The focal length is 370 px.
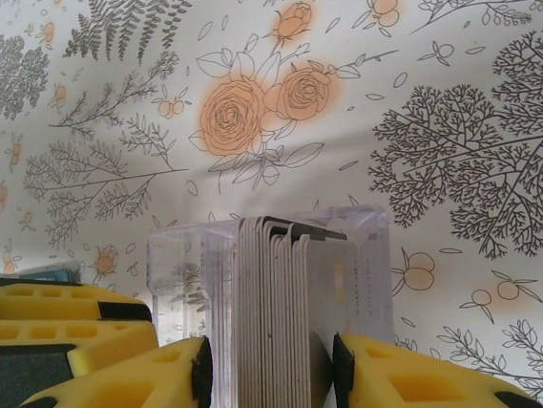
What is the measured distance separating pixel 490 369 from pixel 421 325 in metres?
0.027

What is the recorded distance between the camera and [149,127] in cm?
22.4

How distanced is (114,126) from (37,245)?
0.341 feet

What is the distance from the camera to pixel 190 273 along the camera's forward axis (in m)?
0.197

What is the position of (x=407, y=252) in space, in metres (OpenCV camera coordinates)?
(0.055, 0.020, 0.151)

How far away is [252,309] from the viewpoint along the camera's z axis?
0.310ft

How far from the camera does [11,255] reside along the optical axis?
0.273m

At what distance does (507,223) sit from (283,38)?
133 millimetres

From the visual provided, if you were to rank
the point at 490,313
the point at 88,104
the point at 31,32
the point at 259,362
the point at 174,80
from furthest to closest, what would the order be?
the point at 31,32 → the point at 88,104 → the point at 174,80 → the point at 490,313 → the point at 259,362

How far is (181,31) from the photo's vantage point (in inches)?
8.77

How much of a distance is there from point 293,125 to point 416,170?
0.061 meters

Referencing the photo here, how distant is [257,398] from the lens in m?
0.091

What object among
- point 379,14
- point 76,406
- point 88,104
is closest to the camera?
point 76,406

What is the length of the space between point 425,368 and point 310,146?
0.121 meters

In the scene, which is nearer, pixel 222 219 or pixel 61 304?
pixel 61 304

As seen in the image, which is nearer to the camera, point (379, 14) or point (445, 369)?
point (445, 369)

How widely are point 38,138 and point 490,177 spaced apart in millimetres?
293

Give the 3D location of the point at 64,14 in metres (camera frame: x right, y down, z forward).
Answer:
(-0.156, -0.143, 0.279)

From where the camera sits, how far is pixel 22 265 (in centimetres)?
26.6

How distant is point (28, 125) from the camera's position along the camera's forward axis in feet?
0.929

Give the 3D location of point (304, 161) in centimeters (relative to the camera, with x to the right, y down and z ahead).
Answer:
(1.6, -2.0, 17.6)

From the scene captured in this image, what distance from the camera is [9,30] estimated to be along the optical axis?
1.027 feet

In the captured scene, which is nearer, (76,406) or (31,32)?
(76,406)
